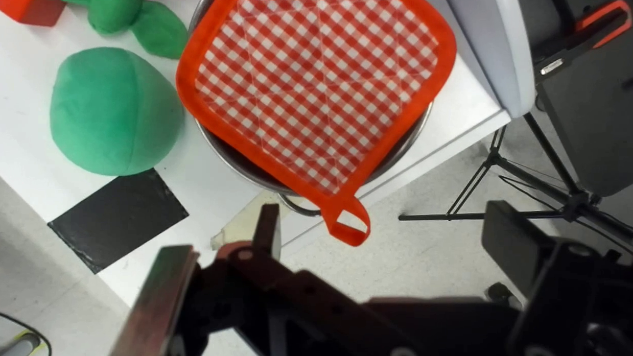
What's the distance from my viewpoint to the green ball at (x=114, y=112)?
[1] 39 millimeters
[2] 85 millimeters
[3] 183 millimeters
[3]
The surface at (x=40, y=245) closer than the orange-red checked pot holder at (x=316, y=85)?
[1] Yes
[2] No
[2]
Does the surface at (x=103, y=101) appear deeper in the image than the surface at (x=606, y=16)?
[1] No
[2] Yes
[1]
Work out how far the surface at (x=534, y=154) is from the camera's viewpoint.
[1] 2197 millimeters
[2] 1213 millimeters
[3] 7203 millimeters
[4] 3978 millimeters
[2]
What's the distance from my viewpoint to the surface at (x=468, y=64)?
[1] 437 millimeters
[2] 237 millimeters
[2]
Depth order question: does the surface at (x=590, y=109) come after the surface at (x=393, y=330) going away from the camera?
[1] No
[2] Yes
[2]
